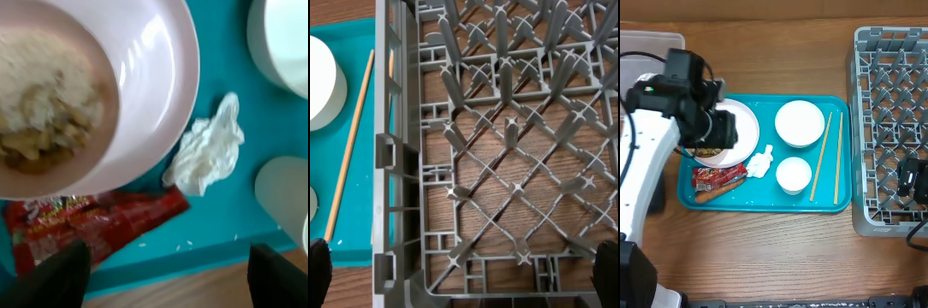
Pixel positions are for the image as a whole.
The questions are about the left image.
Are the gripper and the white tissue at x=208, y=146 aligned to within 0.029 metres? no
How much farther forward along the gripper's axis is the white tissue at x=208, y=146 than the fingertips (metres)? 0.141 metres
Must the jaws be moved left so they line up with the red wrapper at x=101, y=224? yes
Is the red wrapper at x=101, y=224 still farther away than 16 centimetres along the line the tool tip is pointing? no
